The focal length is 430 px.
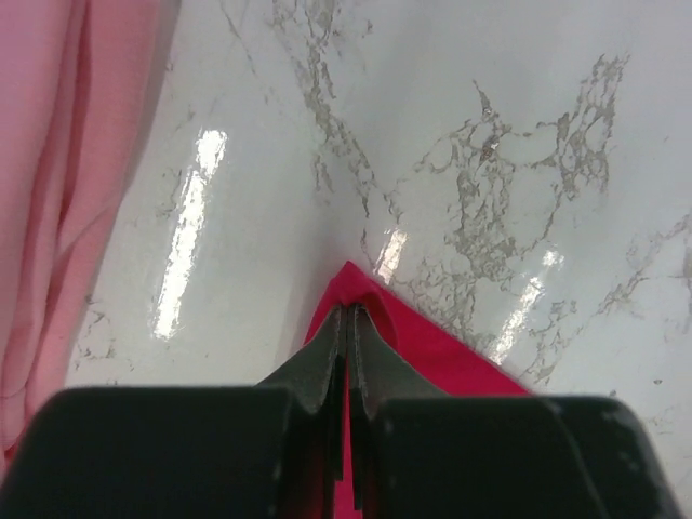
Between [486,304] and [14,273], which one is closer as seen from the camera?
[14,273]

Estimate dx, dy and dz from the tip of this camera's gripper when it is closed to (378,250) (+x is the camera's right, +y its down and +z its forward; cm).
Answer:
(1.2, -2.3, 1.4)

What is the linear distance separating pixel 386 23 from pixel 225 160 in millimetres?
70

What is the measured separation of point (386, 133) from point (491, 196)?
0.047 m

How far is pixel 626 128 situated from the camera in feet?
0.516

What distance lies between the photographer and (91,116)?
0.124 meters

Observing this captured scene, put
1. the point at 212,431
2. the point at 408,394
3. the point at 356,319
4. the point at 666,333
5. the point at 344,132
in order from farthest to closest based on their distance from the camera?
1. the point at 666,333
2. the point at 344,132
3. the point at 356,319
4. the point at 408,394
5. the point at 212,431

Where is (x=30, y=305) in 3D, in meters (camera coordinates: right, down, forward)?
(-0.105, 0.015, 0.137)

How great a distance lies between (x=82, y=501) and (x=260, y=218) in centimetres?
13.0

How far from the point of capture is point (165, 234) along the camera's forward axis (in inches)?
6.00

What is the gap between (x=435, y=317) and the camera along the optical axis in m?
0.175

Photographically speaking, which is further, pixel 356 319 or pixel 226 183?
pixel 226 183

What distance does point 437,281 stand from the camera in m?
0.170

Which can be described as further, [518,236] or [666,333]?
[666,333]

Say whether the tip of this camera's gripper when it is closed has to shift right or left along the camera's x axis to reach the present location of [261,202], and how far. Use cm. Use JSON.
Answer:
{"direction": "left", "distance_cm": 3.1}

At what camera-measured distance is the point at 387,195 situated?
156mm

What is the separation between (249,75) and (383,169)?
0.055m

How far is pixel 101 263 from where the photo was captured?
0.153 meters

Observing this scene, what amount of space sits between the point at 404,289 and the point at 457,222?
0.033 m

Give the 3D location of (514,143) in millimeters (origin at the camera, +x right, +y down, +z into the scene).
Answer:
(59, -43, 155)

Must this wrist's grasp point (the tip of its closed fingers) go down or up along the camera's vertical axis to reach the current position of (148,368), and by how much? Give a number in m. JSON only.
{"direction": "down", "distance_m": 0.024}

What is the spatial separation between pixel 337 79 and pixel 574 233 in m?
0.110

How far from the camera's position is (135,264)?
0.155m

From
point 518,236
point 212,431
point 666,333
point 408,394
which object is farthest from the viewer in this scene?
point 666,333

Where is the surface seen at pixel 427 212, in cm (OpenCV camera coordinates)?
(2.8, -1.8, 16.0)

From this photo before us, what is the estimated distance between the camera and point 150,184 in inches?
5.75

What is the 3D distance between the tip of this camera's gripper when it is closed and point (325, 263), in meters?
0.024
